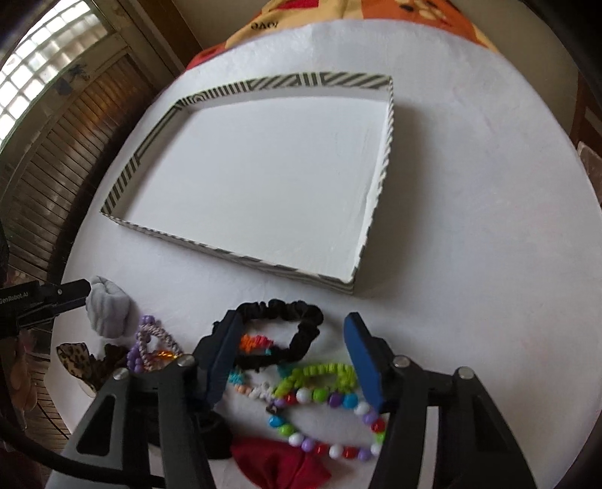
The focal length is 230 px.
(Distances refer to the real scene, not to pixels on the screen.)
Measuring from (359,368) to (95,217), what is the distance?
459 mm

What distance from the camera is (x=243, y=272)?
6.73 inches

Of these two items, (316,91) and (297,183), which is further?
(316,91)

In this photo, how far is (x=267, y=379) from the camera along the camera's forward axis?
0.138 meters

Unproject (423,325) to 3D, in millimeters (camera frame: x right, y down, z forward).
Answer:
(83, 43, 123)

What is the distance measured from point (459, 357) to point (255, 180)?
0.217 metres

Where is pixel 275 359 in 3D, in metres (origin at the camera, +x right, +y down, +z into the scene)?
(-0.009, 0.059, 0.122)

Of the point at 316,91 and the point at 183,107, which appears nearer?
the point at 316,91

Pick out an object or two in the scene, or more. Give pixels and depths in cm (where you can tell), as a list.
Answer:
- white-clothed table [470, 226]: 13.4 cm
- bright window [45, 56]

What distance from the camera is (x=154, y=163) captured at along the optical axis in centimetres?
28.4

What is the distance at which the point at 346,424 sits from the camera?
113 mm

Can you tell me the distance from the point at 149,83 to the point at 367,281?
0.779m

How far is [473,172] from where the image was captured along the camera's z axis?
0.483 ft

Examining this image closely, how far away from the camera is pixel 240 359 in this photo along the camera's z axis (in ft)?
0.397

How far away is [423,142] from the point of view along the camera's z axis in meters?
0.172

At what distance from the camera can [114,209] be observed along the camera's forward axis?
0.250 m

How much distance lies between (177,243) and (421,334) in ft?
0.708

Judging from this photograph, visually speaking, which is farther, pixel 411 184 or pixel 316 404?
pixel 411 184
